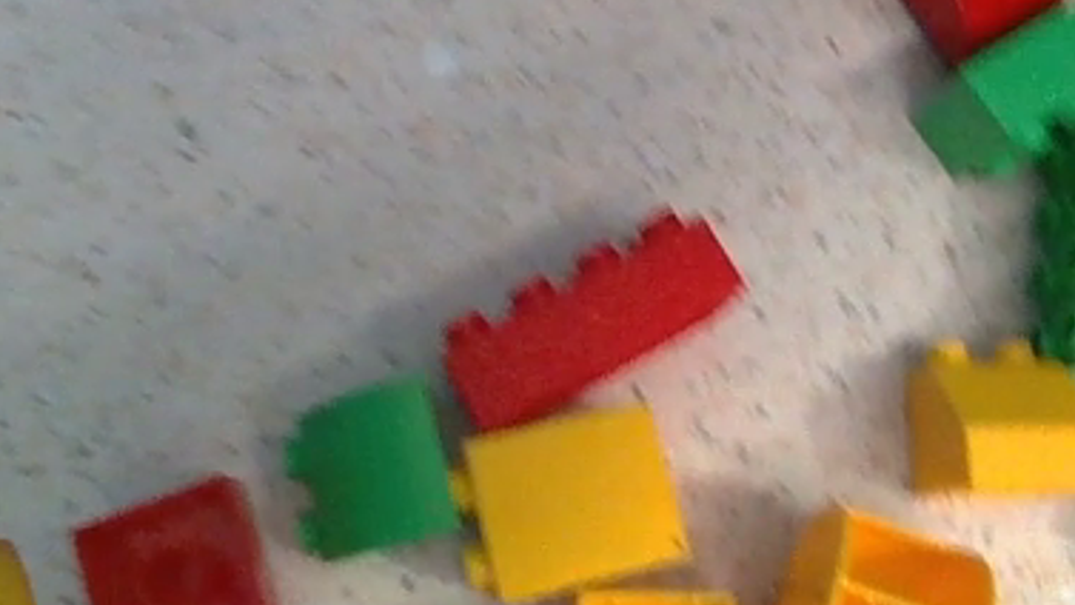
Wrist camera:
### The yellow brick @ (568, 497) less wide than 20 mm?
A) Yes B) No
B

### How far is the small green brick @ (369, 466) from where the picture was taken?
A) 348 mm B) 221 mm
B

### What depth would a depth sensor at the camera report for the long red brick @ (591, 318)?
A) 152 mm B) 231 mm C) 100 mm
B

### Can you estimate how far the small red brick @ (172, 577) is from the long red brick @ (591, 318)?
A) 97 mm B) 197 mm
A

